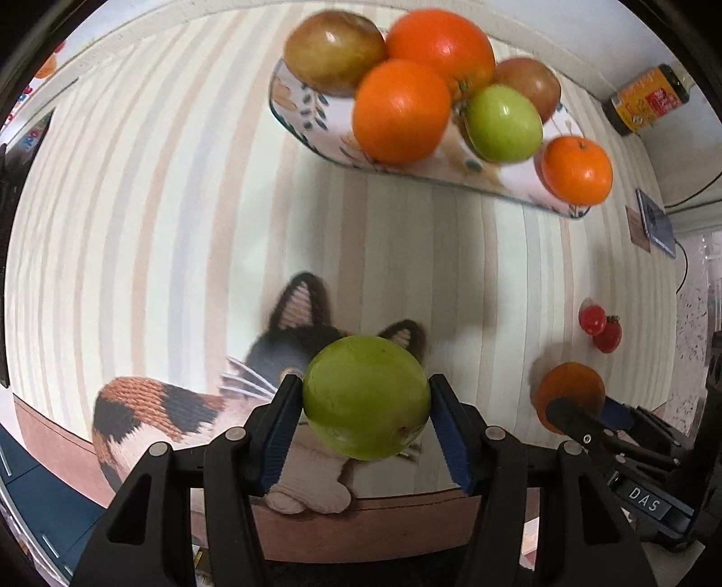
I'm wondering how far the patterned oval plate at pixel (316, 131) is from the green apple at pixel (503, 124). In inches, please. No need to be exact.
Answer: 4 inches
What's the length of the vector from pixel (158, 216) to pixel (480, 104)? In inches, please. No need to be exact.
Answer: 9 inches
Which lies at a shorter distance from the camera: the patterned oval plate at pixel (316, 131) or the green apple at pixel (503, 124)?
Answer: the green apple
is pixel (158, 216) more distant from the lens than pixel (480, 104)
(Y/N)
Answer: Y
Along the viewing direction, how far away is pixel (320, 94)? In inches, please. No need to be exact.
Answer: 6 inches
